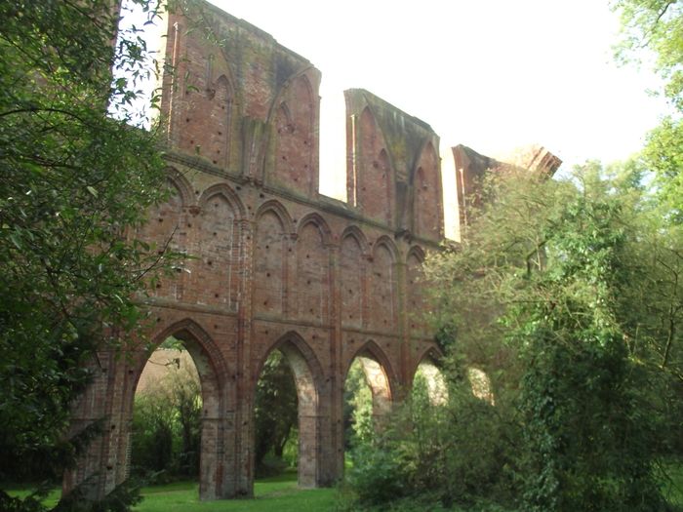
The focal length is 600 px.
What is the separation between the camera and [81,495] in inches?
279

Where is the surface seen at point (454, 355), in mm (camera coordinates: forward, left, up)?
(13961, -2642, -2333)

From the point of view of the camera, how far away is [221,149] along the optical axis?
14883 mm

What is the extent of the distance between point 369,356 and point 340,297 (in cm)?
226

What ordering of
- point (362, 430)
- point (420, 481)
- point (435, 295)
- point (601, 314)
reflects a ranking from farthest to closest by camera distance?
1. point (362, 430)
2. point (435, 295)
3. point (420, 481)
4. point (601, 314)

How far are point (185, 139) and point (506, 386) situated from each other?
358 inches

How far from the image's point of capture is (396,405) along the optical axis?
46.9 ft

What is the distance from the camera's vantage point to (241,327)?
13859 mm

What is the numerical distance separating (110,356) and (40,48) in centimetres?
781

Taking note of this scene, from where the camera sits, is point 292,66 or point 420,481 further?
point 292,66

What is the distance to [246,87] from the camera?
15859 millimetres

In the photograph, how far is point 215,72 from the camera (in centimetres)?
1516

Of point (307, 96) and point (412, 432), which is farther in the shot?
point (307, 96)

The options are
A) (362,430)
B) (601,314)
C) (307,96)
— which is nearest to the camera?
(601,314)

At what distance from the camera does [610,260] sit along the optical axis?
27.8 feet

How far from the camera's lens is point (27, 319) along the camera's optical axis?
14.1 ft

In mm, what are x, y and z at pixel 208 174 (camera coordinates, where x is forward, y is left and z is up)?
(14320, 3203, 1971)

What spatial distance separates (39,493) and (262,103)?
12.1 m

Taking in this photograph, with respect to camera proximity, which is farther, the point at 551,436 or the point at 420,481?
the point at 420,481

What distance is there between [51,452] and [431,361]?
14426 millimetres

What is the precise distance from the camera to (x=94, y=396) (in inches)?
446

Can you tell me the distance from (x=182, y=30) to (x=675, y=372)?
12.6 m

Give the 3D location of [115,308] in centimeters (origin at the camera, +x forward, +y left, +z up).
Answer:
(459, 174, -41)
